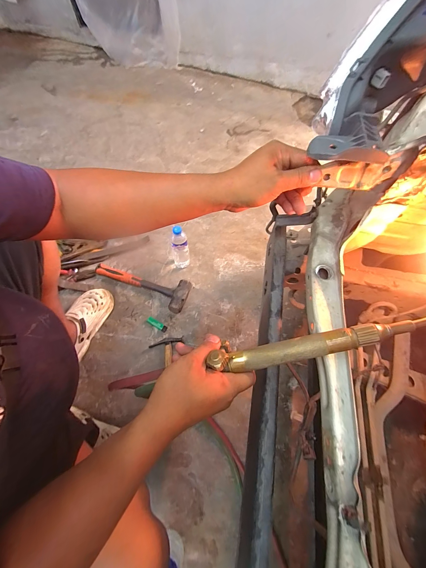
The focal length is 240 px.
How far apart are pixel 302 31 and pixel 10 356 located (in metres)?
2.123

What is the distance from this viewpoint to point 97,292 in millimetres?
849

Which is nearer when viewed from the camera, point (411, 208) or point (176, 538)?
point (411, 208)

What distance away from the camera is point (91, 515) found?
24.8cm

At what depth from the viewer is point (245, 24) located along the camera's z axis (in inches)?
57.41

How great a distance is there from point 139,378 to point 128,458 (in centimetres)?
10.8

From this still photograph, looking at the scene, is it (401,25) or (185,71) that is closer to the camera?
(401,25)

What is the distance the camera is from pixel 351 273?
52.8 cm

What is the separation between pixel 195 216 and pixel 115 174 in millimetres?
127

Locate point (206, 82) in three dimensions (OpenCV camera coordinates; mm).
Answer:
(-44, -1381, 1614)

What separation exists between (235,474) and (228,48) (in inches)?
89.84

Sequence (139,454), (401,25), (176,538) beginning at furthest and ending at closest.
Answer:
(176,538), (401,25), (139,454)

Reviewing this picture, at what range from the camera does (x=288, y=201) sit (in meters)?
0.365

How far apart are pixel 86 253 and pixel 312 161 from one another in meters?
0.914

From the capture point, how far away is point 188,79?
1.616m

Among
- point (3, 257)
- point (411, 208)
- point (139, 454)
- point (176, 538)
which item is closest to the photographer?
point (139, 454)

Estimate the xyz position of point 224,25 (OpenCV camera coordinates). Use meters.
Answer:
(0.070, -1.624, 1.478)

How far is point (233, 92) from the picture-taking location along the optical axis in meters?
1.563

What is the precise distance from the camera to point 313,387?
20.48 inches

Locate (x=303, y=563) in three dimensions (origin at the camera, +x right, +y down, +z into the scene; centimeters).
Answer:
(22.4, 68.8, 57.9)

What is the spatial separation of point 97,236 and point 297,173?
1.019 ft

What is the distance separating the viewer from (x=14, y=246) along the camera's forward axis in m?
0.515
